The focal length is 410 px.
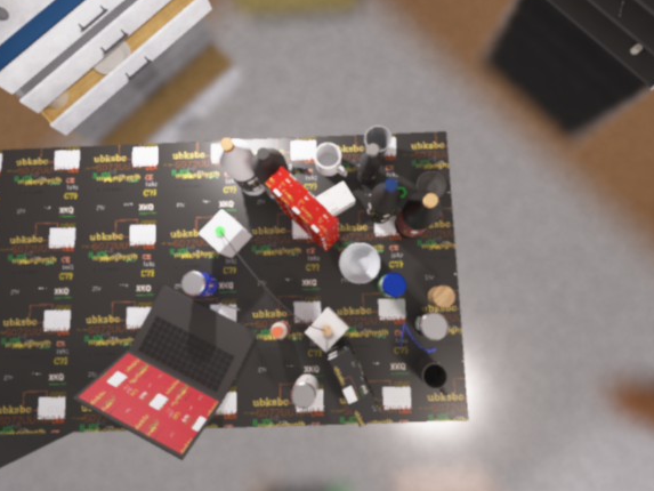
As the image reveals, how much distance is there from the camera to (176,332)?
120.9cm

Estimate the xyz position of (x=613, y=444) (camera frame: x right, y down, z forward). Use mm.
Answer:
(1220, 847, 1738)

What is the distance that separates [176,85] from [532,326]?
6.665ft

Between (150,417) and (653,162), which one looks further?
(653,162)

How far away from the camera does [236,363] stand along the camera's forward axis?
119.2 cm

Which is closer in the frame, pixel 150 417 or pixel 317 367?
pixel 150 417

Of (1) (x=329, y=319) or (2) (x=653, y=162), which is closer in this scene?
(1) (x=329, y=319)

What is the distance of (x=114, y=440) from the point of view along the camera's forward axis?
1.809 metres

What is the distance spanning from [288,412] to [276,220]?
1.845 ft

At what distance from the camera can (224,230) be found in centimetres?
111.6

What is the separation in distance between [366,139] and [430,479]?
57.00 inches

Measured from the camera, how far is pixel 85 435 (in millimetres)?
1816

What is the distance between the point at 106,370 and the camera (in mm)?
1130

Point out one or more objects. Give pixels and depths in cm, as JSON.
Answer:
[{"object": "bowl", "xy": [360, 263], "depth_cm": 122.6}, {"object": "bottle", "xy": [240, 164], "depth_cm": 102.4}, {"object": "box", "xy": [337, 199], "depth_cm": 120.2}, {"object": "can", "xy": [392, 284], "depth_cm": 109.7}]

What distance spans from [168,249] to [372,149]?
690mm

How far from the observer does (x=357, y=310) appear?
1.212m

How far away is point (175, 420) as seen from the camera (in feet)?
3.543

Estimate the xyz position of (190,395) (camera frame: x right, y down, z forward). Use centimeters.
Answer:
(-38.4, 42.0, 115.5)
